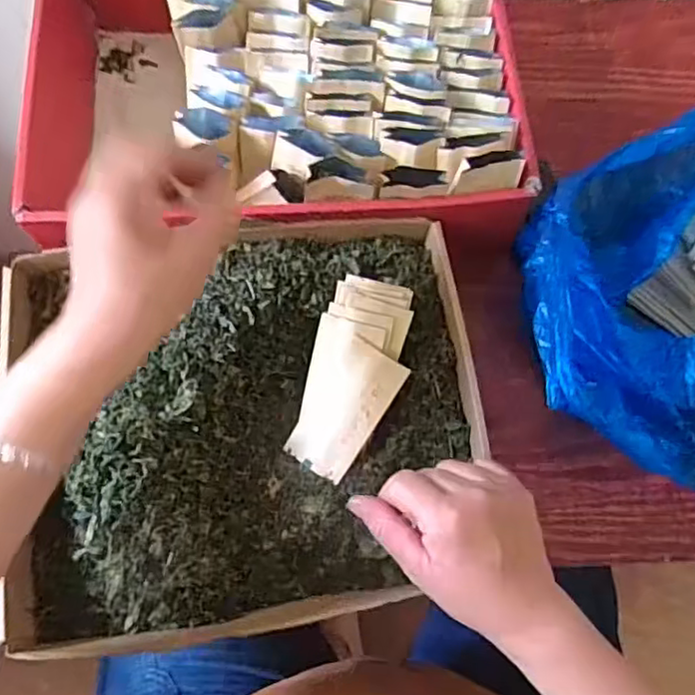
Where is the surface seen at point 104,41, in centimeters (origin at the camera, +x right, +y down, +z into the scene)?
(-23.9, -30.1, 63.7)

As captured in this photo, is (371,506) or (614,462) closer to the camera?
(371,506)

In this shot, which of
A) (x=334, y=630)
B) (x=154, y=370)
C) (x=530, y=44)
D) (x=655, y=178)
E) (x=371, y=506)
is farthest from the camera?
(x=334, y=630)

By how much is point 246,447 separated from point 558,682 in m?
0.27

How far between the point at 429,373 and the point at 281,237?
15.4 cm

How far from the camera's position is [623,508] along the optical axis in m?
0.49

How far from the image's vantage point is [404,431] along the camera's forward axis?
474mm

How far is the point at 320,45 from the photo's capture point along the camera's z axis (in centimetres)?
52.2

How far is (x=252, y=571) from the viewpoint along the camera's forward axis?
448 mm

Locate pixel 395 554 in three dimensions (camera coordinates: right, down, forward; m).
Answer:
(0.030, 0.129, 0.380)

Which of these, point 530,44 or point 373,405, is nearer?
point 373,405

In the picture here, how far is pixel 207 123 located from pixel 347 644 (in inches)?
30.30

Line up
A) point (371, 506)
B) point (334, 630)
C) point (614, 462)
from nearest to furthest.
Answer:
point (371, 506)
point (614, 462)
point (334, 630)

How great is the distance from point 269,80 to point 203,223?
0.744 ft

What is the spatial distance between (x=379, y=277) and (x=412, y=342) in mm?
58

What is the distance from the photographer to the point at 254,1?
53.9 cm

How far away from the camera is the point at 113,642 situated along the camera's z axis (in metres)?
0.41

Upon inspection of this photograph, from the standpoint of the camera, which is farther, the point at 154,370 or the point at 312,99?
the point at 312,99

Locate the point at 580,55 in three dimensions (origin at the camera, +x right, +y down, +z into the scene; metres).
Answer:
(0.249, -0.311, 0.675)

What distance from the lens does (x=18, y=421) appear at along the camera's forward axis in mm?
308

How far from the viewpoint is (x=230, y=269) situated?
0.48 metres

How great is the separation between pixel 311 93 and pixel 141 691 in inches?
20.33

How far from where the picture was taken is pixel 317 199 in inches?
18.64
